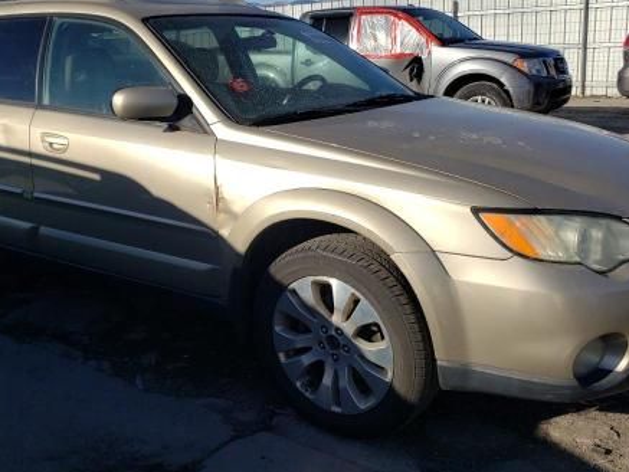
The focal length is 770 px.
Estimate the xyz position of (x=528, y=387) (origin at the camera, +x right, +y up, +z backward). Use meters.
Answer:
(0.72, -0.51, -2.63)

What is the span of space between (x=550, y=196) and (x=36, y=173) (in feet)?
8.36

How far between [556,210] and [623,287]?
1.06ft

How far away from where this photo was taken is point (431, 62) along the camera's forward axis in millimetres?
9650

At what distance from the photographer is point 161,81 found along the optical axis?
11.3ft

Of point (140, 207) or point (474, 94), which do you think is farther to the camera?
point (474, 94)

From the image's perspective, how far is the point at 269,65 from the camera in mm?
3804

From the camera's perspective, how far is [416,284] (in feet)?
8.76

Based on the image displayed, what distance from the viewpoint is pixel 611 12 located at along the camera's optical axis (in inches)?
629

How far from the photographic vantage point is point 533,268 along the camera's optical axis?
99.5 inches

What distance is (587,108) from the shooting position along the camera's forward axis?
14220 millimetres

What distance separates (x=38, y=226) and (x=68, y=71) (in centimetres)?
82

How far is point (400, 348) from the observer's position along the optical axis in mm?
2747

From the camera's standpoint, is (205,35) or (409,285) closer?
(409,285)

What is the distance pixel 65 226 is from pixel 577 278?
97.2 inches

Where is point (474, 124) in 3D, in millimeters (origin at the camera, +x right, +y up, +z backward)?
(712, 499, -3432)

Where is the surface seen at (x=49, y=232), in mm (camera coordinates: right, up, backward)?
(-1359, 18, -3893)

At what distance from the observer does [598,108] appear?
14.2 metres

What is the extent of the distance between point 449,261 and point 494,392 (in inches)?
18.8

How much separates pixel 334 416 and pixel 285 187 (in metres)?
0.90

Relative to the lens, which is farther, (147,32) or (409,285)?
(147,32)

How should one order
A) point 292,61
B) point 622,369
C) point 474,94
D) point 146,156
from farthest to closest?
point 474,94 > point 292,61 > point 146,156 > point 622,369

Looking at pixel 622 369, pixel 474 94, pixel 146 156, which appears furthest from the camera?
pixel 474 94
